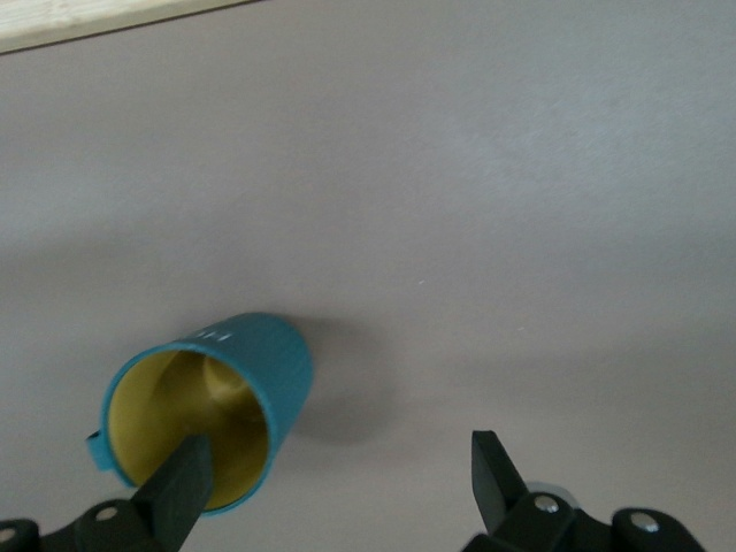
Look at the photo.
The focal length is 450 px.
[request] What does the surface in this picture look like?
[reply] It is a plain, smooth, greyish surface with soft shadows and a pale strip at the top left corner.
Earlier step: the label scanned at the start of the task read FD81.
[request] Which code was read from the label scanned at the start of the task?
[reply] FD81
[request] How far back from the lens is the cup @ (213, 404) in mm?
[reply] 276 mm
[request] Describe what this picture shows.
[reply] A blue mug with a yellow inside sits on a plain grey surface, with two black gripper fingers coming in from the bottom edge.
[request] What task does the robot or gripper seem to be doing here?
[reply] It seems to be reaching to grasp a mug, with one finger at the mug's opening.
